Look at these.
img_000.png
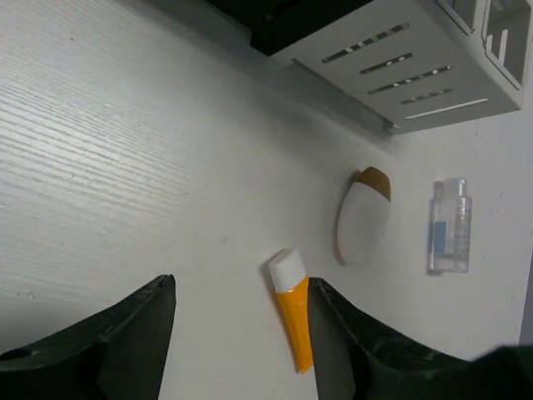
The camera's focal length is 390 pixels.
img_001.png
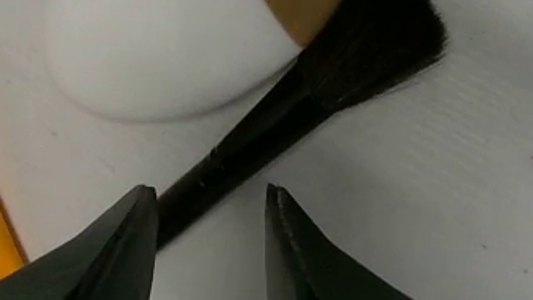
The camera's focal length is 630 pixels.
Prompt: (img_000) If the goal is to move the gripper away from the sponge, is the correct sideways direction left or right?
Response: Left

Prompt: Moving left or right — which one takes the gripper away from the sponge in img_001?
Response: Right

